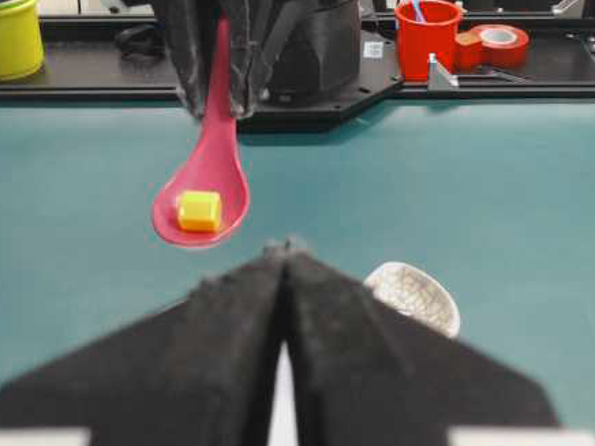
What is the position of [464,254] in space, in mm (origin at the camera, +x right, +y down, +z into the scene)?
(118, 22, 615)

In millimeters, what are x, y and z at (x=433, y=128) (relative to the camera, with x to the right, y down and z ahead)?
(119, -82, 763)

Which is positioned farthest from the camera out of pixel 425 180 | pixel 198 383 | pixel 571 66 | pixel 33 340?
pixel 571 66

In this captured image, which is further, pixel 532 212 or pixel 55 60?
pixel 55 60

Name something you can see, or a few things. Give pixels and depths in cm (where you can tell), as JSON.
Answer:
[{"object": "yellow hexagonal prism block", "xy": [198, 210]}, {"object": "tape roll", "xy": [497, 44], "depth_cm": 87.2}, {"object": "pink-red spoon", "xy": [208, 182]}, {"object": "small speckled oval dish", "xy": [415, 293], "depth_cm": 53.2}, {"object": "red cup", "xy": [429, 36], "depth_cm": 81.8}]

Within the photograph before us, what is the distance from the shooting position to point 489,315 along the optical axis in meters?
0.563

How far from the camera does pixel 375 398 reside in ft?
0.209

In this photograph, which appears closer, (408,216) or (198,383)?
(198,383)

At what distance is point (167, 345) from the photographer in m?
0.074

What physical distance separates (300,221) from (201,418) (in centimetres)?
58.6

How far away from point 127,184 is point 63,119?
132 mm

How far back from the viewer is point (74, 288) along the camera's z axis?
0.584 m

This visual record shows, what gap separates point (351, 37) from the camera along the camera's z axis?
0.775m

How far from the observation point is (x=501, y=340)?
54.4 cm

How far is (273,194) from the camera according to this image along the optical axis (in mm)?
677

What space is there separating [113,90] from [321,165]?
223mm

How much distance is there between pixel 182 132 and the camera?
2.486 feet

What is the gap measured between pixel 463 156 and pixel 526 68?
198 millimetres
